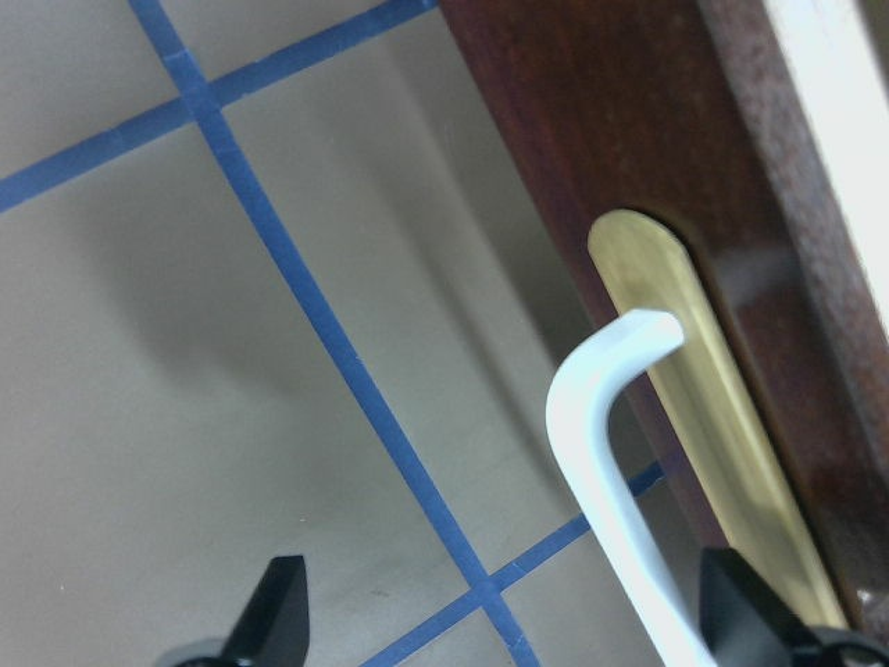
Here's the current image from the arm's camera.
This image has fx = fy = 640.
- Sideways distance, fingertips to the brass-coloured plate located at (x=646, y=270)?
Options: 3 centimeters left | 3 centimeters right
- 3 centimeters right
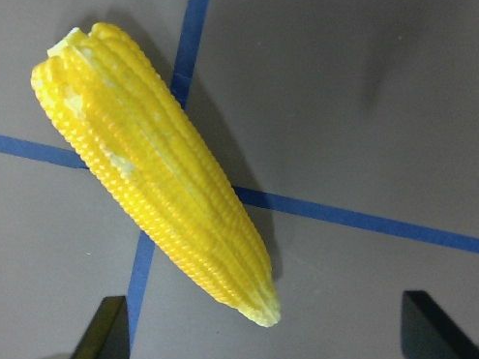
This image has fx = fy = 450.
- Sideways distance, fingertips to the corn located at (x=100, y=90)?
Options: 6 centimeters right | 6 centimeters left
- 6 centimeters left
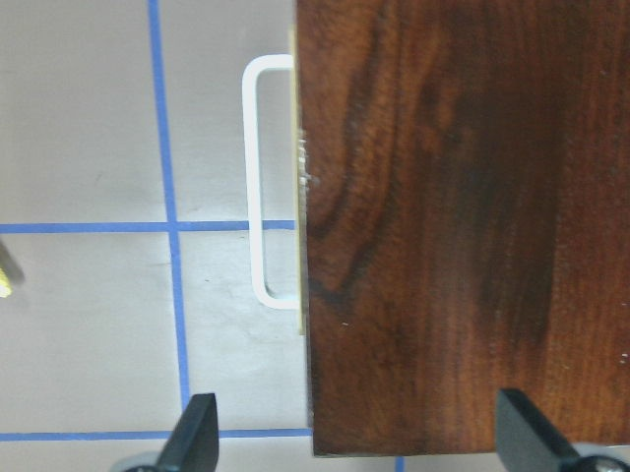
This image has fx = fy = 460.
- Sideways distance, fingertips to the handle located at (x=266, y=294)?
Options: 5 centimeters left | 5 centimeters right
- 5 centimeters left
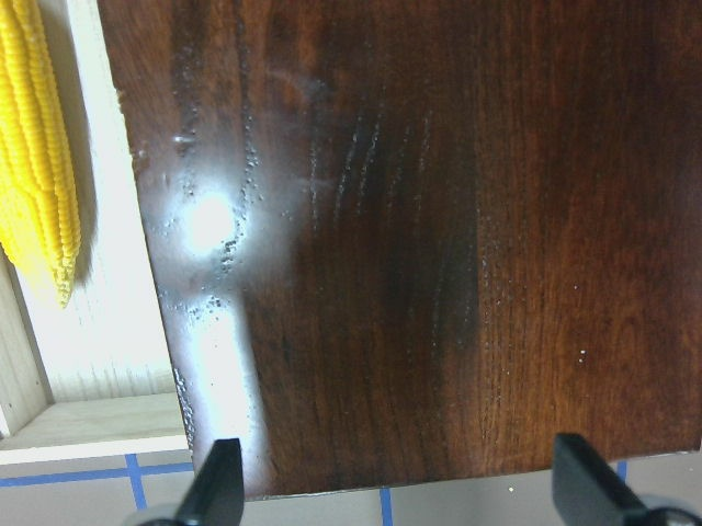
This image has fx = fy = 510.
- Sideways distance, fingertips to the corn?
Options: 18 centimeters right | 18 centimeters left
- 18 centimeters left
